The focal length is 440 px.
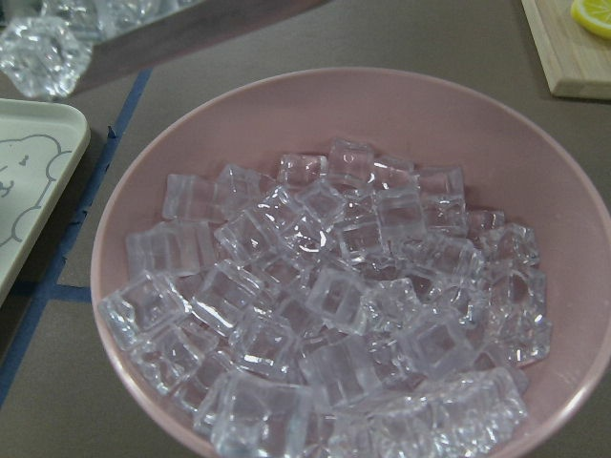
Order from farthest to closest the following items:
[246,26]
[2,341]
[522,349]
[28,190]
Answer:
[28,190], [2,341], [522,349], [246,26]

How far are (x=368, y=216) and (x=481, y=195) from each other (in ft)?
0.205

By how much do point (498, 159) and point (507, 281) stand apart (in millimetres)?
63

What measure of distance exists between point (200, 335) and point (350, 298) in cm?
6.9

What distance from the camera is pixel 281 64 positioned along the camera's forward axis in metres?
0.385

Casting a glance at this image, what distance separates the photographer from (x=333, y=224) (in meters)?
0.230

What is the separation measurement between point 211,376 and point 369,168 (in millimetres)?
141

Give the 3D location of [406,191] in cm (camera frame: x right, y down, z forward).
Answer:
(5.4, -2.2, 23.7)

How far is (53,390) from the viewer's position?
23.7 cm

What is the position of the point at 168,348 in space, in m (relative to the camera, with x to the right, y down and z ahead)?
(-0.053, 0.045, 0.170)

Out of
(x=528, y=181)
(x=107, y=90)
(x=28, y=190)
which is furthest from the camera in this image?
(x=107, y=90)

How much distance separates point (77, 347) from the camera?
0.249m

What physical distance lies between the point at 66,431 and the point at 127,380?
0.358 ft

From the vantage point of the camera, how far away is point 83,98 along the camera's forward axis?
1.185ft

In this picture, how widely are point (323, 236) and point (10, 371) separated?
0.614 feet

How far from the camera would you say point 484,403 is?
0.171 m

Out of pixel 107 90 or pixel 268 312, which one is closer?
pixel 268 312

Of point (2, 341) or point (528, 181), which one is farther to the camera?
point (2, 341)

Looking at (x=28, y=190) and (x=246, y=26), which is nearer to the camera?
(x=246, y=26)

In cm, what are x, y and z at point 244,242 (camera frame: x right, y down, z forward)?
(-3.0, 0.6, 21.9)

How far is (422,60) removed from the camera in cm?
38.9

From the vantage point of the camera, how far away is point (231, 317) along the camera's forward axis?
0.193 m

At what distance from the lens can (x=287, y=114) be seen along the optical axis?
24.1cm
